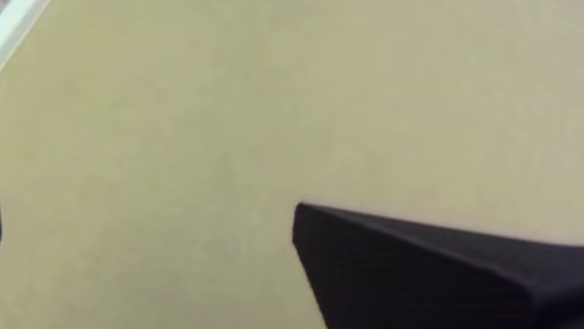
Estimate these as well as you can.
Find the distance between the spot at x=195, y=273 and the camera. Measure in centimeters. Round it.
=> Roughly 25 centimeters.
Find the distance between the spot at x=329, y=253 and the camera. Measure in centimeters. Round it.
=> Roughly 10 centimeters.
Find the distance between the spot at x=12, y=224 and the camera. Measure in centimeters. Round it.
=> Roughly 23 centimeters.
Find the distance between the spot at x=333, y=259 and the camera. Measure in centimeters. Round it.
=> Roughly 10 centimeters.
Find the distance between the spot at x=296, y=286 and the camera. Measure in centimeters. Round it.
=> Roughly 26 centimeters.
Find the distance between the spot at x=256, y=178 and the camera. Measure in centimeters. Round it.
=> Roughly 28 centimeters.
